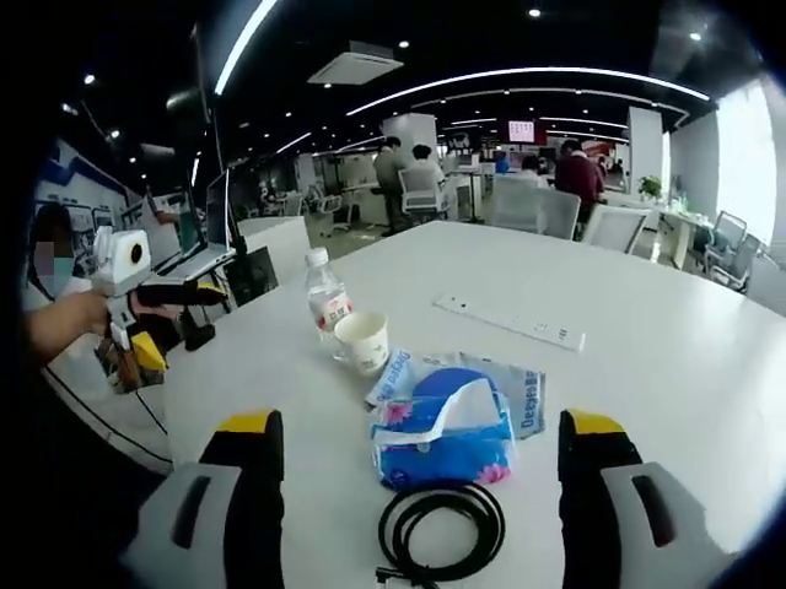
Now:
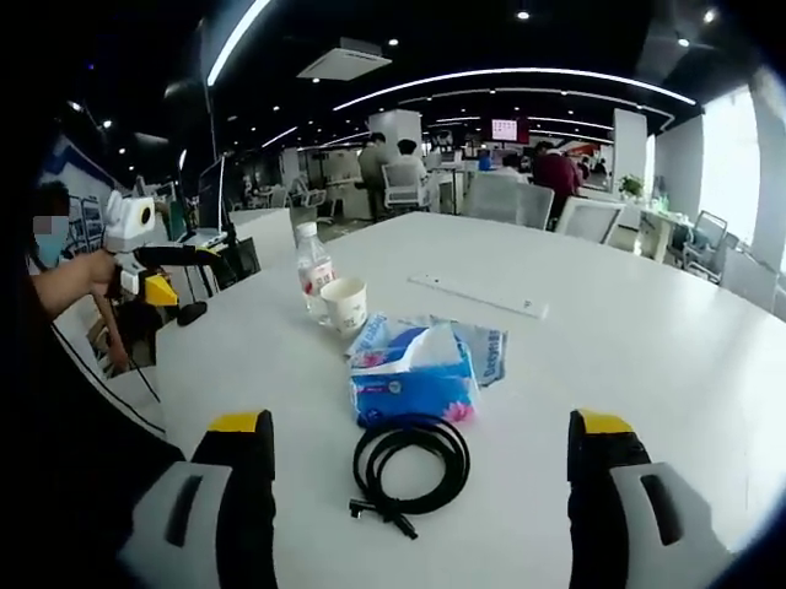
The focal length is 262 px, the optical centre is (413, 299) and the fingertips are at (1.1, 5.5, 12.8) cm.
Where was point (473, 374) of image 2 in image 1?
[512, 433]
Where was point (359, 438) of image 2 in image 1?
[385, 504]
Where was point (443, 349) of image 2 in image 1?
[480, 409]
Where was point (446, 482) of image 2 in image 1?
[479, 549]
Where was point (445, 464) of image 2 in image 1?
[477, 528]
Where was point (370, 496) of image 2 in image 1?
[398, 564]
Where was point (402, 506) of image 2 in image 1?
[432, 573]
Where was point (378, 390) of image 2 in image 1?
[404, 449]
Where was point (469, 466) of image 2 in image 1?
[504, 530]
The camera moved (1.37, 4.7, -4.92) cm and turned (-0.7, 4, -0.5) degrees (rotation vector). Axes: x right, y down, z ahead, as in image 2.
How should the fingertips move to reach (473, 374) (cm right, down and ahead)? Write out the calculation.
Match in image 1: (512, 433)
Lens distortion: too large to triangulate
Depth by eye ≈ 26.6 cm
Right of the camera ≈ 6.4 cm
Down from the camera ≈ 8.1 cm
From the fingertips = (right, down, depth) - fingertips = (6.4, 8.1, 26.6) - (1.1, 5.5, 12.8) = (5.3, 2.6, 13.8) cm
Would the fingertips close on that exact spot? no
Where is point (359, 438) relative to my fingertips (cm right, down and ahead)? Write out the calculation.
Match in image 1: (385, 504)
Lens distortion: too large to triangulate
Depth by eye ≈ 25.7 cm
Right of the camera ≈ -6.0 cm
Down from the camera ≈ 15.6 cm
From the fingertips = (right, down, depth) - fingertips = (-6.0, 15.6, 25.7) - (1.1, 5.5, 12.8) = (-7.1, 10.1, 12.9) cm
Would the fingertips close on that exact spot? no
